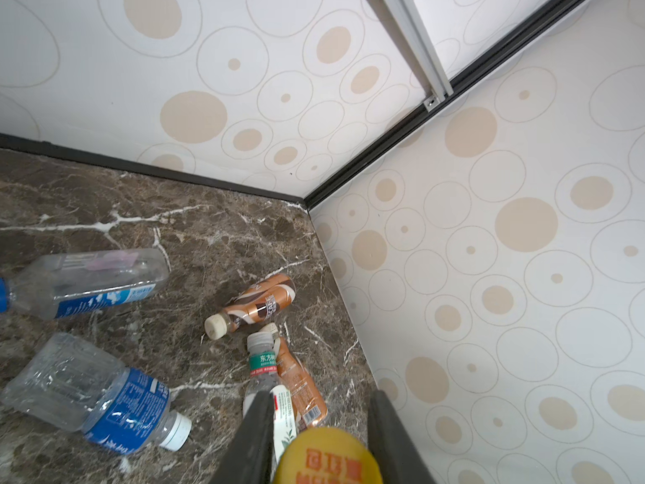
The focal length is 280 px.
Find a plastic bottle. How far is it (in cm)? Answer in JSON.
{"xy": [75, 387], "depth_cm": 24.6}
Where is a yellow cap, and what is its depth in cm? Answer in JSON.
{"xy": [326, 466], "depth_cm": 7.3}
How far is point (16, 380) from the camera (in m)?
0.23
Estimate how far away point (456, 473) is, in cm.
66.1
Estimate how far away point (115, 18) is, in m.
0.31
